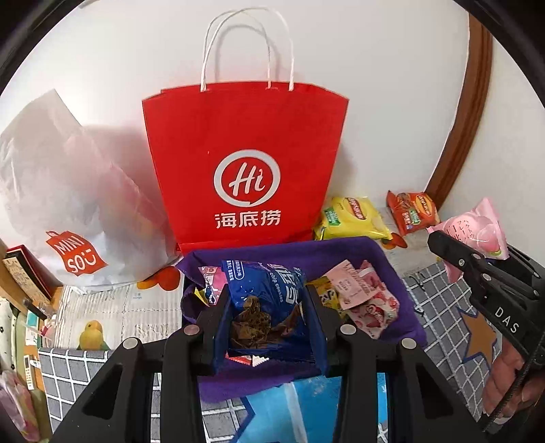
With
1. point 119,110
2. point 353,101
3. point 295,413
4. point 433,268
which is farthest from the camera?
point 433,268

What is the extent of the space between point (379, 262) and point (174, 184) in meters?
0.349

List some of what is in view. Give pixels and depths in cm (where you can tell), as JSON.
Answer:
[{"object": "blue chocolate-chip cookie packet", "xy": [264, 293], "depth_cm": 10.3}, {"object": "grey checked cloth", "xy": [439, 293], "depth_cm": 31.0}, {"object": "yellow chip bag", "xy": [354, 218], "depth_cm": 39.4}, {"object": "red paper bag", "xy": [245, 164], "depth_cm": 23.8}, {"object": "orange chip bag", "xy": [412, 211], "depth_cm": 43.7}, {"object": "white plastic bag", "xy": [61, 191]}]

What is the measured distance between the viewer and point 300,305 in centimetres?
10.8

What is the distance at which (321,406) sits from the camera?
15.3 centimetres

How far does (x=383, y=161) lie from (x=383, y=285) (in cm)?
29.3

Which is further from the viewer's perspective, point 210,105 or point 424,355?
point 210,105

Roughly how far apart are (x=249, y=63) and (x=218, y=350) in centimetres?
32.8

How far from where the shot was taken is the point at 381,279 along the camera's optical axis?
316mm

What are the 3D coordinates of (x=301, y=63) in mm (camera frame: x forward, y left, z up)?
(235, -50, 262)

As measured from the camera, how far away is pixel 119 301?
0.891 feet

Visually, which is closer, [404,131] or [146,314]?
[146,314]

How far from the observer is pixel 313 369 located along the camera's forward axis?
0.209 m

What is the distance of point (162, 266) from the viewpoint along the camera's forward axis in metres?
0.326

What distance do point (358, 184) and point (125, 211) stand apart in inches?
18.09

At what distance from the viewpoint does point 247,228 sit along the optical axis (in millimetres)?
312

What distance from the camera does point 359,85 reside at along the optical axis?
0.272 m

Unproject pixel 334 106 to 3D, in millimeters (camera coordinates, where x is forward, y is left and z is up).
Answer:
(195, -74, 146)
